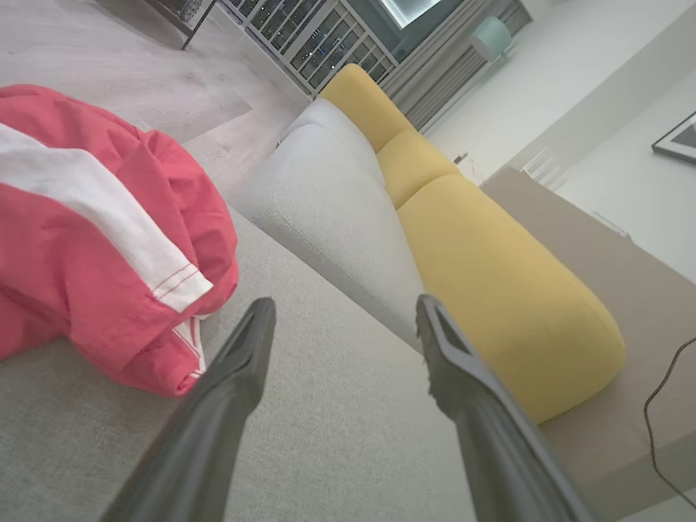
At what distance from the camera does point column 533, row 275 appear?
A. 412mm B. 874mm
B
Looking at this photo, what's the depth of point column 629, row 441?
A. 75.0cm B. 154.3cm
A
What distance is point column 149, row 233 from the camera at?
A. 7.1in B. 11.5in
A
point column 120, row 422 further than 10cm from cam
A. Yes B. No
A
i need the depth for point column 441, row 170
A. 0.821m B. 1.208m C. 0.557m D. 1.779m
D
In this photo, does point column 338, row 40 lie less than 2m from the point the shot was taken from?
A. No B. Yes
A
